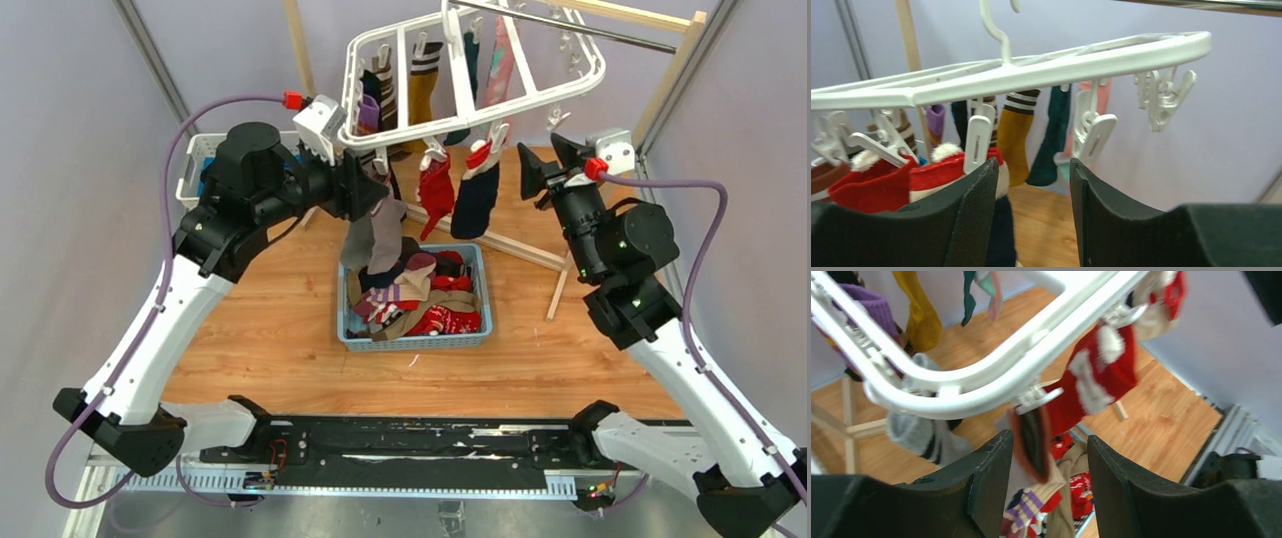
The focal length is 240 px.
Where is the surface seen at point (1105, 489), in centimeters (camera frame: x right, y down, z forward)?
(2.1, 3.2, 9.4)

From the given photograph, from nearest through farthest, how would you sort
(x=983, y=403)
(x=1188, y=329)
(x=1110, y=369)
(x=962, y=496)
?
(x=962, y=496) → (x=983, y=403) → (x=1110, y=369) → (x=1188, y=329)

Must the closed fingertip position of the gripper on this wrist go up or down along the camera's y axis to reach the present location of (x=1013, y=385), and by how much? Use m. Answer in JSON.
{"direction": "up", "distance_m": 0.027}

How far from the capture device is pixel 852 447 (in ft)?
1.487

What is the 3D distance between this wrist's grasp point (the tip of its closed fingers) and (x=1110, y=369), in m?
0.066

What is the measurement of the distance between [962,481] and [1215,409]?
2.875 ft

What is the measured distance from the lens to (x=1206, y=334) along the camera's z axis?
26.57 inches

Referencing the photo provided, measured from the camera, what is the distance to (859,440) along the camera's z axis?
0.481 m

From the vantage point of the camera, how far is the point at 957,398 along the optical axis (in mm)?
93

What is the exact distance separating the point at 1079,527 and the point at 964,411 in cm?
39.5

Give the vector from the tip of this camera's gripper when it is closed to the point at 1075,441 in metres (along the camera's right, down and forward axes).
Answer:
(0.056, 0.056, 0.376)

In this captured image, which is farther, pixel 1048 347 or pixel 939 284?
pixel 939 284

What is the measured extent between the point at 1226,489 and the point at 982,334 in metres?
0.700

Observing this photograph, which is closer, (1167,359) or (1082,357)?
(1082,357)

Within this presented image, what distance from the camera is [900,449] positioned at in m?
0.491

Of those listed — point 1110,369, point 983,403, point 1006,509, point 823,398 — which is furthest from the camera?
point 823,398

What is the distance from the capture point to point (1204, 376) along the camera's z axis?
2.490ft

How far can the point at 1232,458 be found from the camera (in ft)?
1.608

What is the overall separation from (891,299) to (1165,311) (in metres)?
0.553

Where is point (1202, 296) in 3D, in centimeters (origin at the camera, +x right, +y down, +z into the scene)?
(40.3, -29.3, 62.7)

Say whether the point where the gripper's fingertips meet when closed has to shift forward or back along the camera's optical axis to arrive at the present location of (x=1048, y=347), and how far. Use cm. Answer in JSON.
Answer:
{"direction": "back", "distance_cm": 5.4}

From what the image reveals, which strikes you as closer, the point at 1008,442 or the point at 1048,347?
the point at 1048,347

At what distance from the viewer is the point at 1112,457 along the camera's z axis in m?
0.101

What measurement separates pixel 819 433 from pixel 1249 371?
3.405 feet

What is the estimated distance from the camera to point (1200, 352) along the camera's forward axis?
718mm

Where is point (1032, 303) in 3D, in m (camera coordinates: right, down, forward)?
(-0.059, -0.330, 0.759)

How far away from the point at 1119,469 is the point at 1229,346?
758 mm
